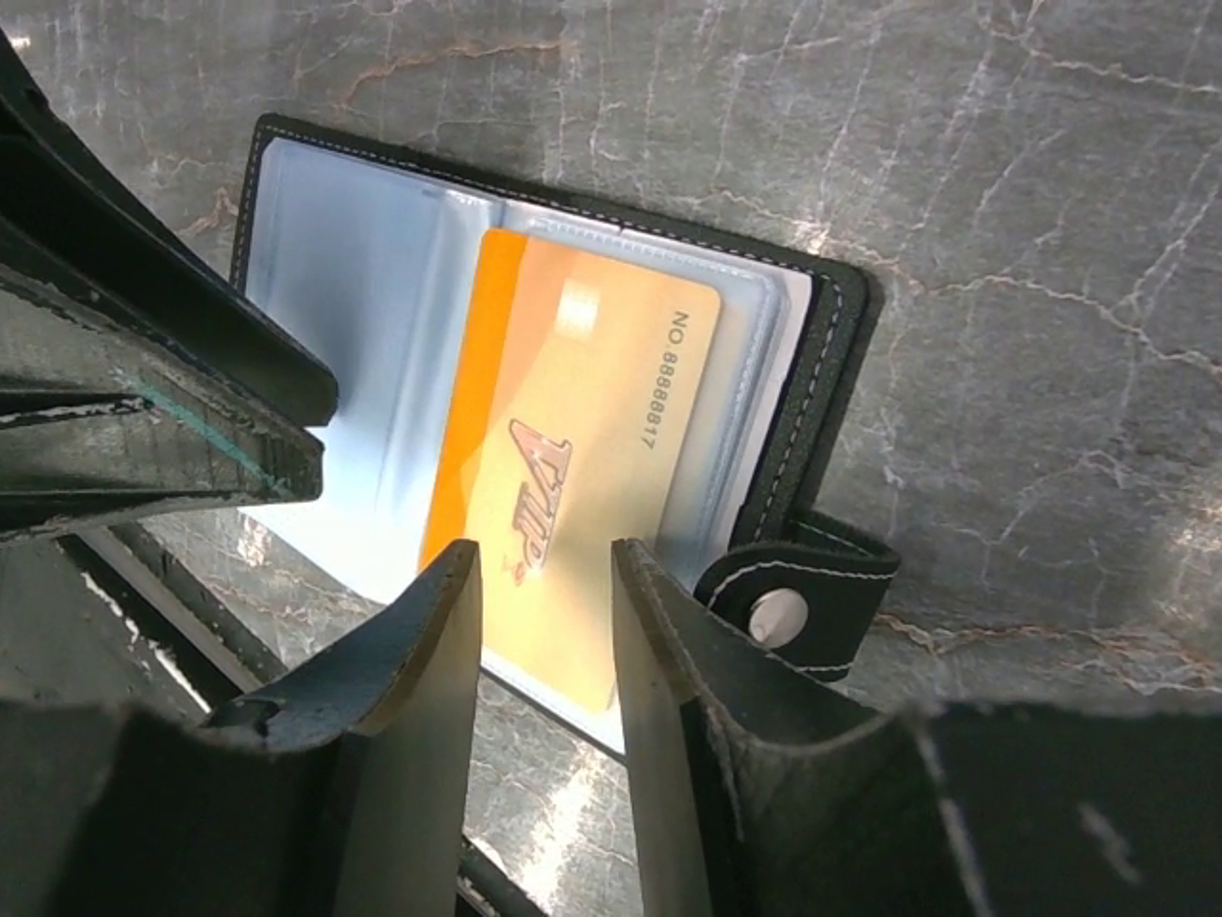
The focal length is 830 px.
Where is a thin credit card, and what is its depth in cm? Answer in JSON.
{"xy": [589, 335], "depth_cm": 15.4}
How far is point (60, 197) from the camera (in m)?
0.15
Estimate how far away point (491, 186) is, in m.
0.17
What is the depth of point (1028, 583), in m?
0.12
